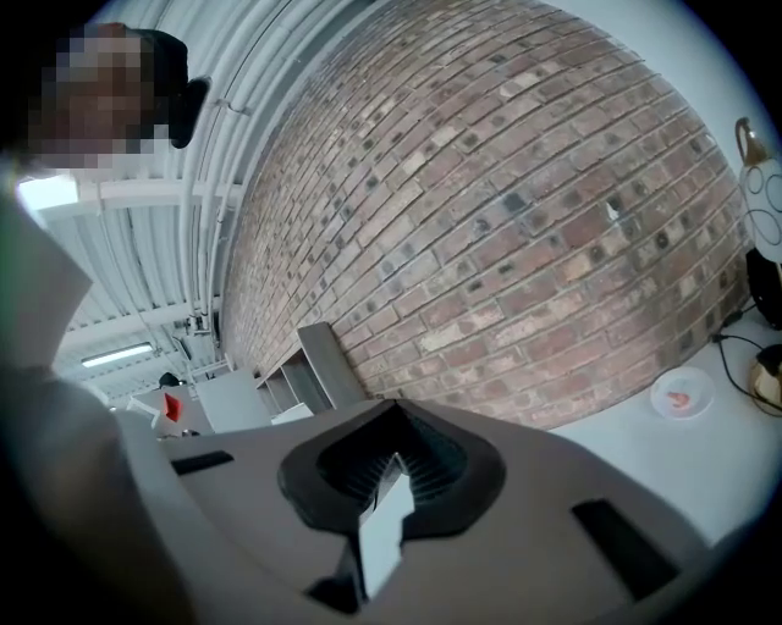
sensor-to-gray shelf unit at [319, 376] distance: 54.2 cm
